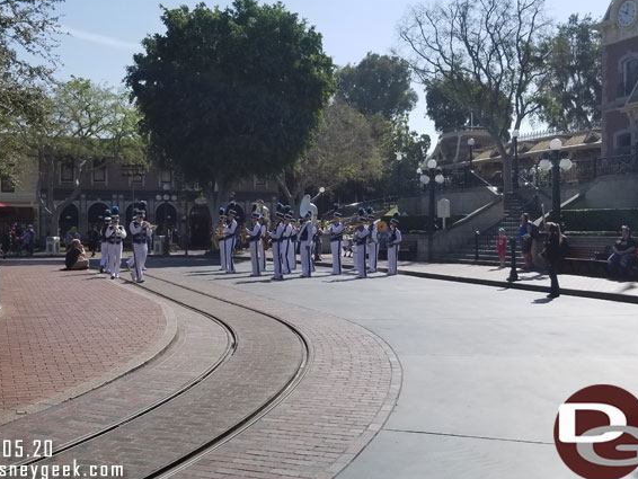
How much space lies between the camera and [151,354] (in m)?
8.90

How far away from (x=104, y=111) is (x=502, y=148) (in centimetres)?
2703

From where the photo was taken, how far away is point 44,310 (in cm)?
1331

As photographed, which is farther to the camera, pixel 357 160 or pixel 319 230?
pixel 357 160

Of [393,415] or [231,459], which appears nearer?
[231,459]

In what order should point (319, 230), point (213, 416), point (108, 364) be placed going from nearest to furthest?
point (213, 416), point (108, 364), point (319, 230)

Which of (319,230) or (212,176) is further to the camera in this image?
(212,176)

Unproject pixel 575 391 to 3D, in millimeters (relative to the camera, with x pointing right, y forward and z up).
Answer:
(2501, 6954, -1484)

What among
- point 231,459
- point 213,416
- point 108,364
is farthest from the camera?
point 108,364

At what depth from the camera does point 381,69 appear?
7736 centimetres

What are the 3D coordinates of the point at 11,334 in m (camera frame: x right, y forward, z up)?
(-4.51, 10.47, -1.39)

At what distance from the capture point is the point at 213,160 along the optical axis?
37.9 m

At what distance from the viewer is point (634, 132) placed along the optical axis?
1388 inches

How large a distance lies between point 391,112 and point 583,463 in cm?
7688

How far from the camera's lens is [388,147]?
63.1 metres

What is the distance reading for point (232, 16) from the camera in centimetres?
3915

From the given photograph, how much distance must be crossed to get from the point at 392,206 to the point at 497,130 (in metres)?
12.9

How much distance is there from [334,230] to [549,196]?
12.2 meters

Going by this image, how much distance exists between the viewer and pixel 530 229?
23.0 meters

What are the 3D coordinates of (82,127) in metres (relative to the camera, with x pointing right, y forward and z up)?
(-15.94, 48.17, 7.53)

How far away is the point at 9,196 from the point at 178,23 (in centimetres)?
2532

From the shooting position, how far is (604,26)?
128 ft

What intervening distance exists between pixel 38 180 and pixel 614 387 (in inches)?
1956
